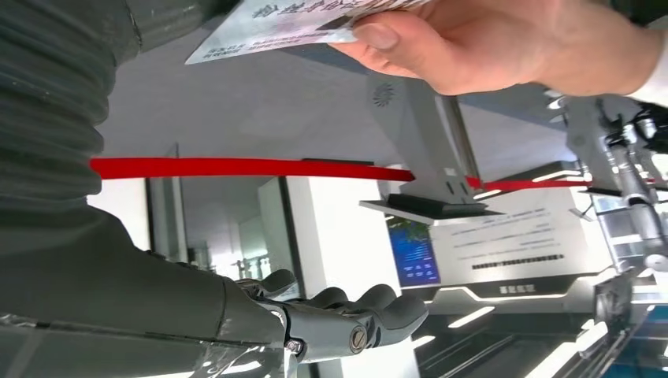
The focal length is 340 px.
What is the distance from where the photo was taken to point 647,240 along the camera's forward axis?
155.1cm

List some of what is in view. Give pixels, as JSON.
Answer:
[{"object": "card", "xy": [292, 17]}]
